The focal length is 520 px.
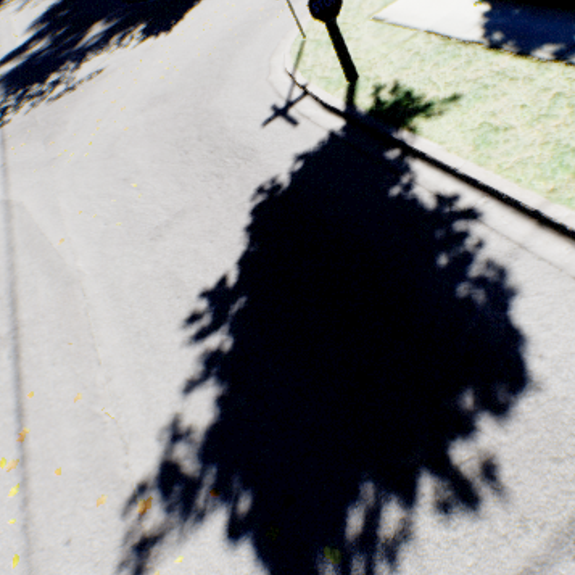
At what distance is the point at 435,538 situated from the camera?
3679 mm

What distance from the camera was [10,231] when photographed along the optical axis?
9602 mm

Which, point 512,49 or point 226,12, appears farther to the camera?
point 226,12

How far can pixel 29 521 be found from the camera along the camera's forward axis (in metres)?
5.36

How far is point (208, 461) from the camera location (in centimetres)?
485

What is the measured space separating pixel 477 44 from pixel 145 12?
44.8ft

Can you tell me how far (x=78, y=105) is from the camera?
42.1 ft

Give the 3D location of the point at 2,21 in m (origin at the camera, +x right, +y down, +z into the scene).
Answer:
(-15.99, -15.08, 28.43)

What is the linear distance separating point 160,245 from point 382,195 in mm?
3194

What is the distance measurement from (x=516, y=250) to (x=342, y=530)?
9.04 feet

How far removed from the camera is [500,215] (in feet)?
16.4

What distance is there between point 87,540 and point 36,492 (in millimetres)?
937

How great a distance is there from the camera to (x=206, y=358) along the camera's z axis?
220 inches

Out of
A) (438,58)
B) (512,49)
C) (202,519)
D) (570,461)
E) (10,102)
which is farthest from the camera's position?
(10,102)

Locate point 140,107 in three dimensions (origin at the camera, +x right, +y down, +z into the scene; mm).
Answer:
(-3145, -3953, 10964)

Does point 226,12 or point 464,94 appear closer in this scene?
point 464,94

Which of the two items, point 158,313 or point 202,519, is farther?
point 158,313

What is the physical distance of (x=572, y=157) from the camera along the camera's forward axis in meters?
4.85

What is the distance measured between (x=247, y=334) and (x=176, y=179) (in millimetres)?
3768

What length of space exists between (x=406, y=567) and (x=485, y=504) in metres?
0.65

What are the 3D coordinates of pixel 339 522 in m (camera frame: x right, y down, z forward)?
(0.40, 1.63, 4.04)

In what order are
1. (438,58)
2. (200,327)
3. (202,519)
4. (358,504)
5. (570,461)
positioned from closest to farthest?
(570,461), (358,504), (202,519), (200,327), (438,58)

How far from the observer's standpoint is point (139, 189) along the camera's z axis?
8597mm
